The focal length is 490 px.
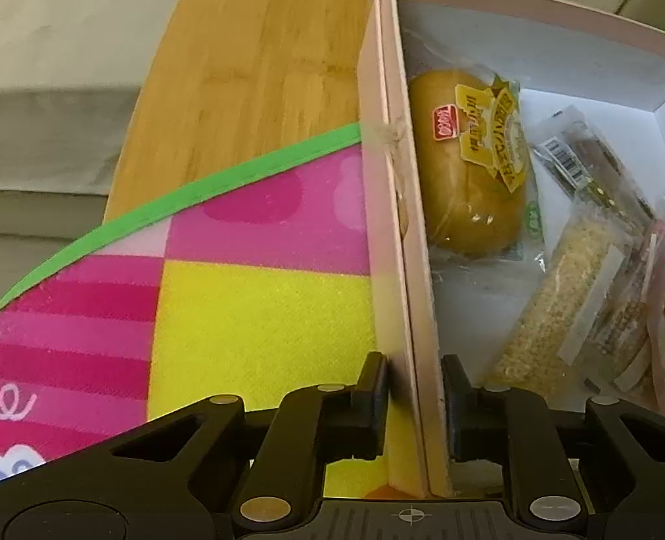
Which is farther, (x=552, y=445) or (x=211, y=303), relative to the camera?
(x=211, y=303)

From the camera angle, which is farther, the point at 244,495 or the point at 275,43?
the point at 275,43

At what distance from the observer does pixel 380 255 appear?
0.17 metres

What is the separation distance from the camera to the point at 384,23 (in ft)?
0.56

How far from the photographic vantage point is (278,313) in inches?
7.37

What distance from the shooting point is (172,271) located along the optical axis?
0.19 meters

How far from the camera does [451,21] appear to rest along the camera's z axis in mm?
187

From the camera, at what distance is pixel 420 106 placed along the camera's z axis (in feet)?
0.57

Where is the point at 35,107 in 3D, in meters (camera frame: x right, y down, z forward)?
(-0.257, -0.133, 0.348)

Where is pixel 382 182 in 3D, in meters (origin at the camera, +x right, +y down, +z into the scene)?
(0.017, -0.031, 0.171)

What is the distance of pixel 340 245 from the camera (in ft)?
0.65

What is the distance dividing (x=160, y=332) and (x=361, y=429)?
4.34 inches

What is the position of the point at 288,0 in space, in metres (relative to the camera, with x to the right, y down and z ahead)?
(-0.031, -0.158, 0.260)

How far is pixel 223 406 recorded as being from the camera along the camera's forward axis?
0.09 m

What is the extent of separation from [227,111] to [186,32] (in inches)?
2.62

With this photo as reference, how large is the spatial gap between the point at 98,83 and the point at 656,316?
389mm

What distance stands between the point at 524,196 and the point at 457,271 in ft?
0.13

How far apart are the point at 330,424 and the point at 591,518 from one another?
53mm

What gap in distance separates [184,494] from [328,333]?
12.2cm

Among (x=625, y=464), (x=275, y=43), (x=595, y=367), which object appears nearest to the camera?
(x=625, y=464)

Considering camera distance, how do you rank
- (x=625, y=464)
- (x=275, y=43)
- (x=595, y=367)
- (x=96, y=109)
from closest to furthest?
(x=625, y=464), (x=595, y=367), (x=275, y=43), (x=96, y=109)

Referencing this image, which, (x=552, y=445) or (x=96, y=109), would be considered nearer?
(x=552, y=445)

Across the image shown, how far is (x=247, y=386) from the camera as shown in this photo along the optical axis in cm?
17.6
